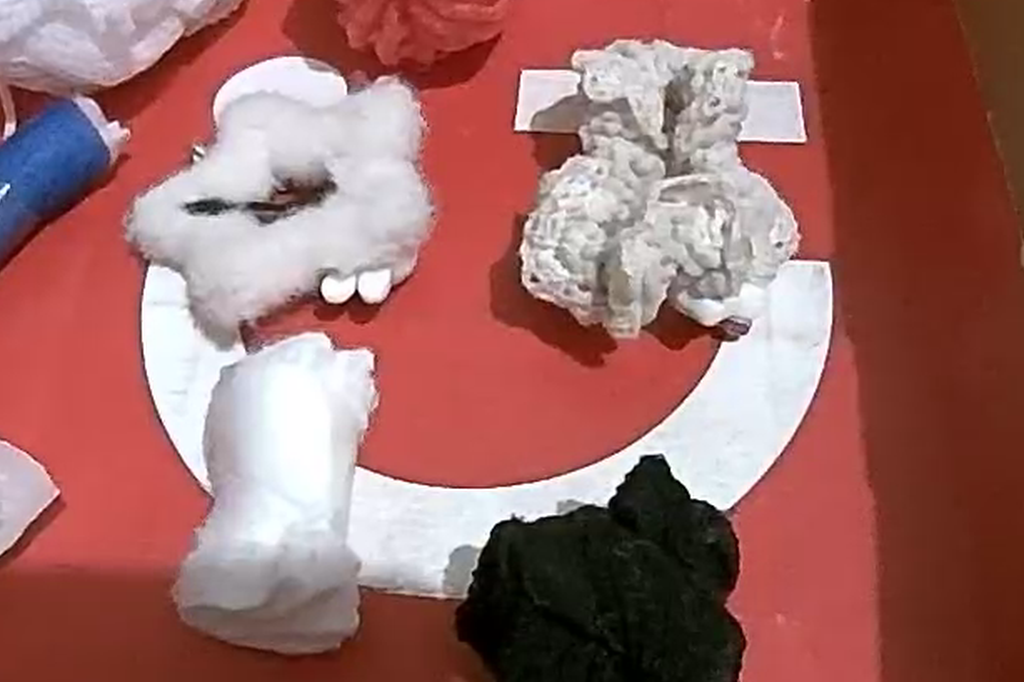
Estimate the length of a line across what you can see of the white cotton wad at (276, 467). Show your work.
Real size ≈ 5.0 cm
Opposite edges: (262, 649), (286, 339)
Size in the image = sqrt((286 - 262)^2 + (649 - 339)^2) = 311 px
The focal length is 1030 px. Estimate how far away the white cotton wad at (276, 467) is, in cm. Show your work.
Depth = focal length * real size / size in the image = 1030 * 5.0 / 311 = 16.6 cm
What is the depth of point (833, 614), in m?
0.162
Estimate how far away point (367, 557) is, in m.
0.172
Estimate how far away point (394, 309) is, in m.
0.196
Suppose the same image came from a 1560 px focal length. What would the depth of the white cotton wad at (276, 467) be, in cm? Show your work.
Depth = focal length * real size / size in the image = 1560 * 5.0 / 311 = 25.1 cm
